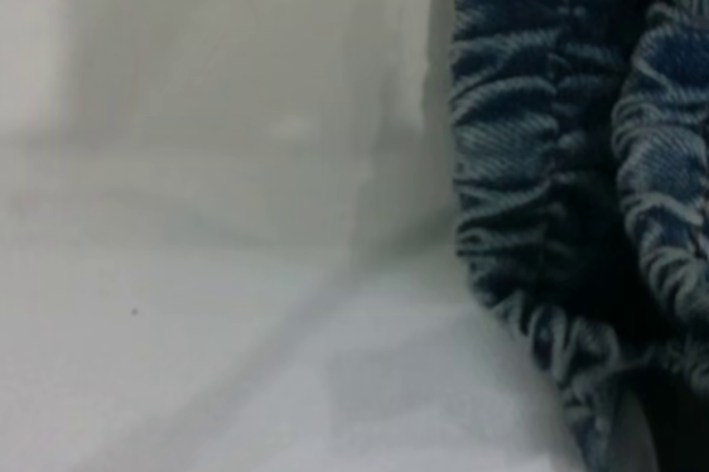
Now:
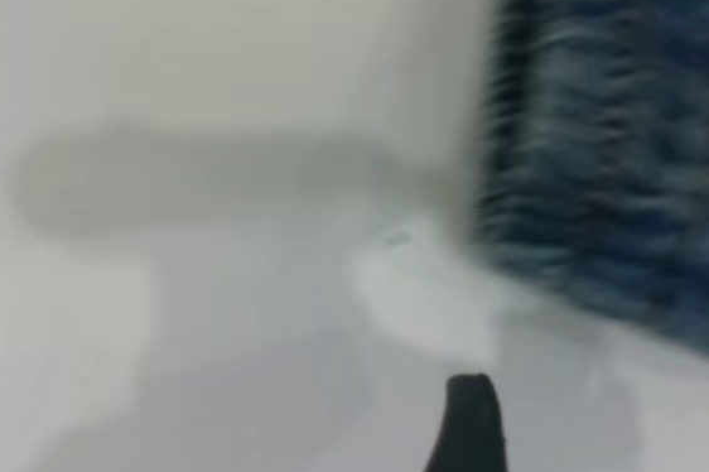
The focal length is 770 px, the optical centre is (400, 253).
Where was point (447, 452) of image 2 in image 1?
on the gripper
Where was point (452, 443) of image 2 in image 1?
on the gripper
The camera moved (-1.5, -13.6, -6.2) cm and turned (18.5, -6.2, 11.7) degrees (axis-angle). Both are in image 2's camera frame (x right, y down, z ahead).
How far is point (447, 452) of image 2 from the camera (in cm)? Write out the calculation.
In image 1: it moves with the camera, so can't triangulate
Estimated depth ≈ 10.0 cm
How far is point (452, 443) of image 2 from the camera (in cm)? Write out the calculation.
In image 1: it moves with the camera, so can't triangulate
Estimated depth ≈ 10.2 cm
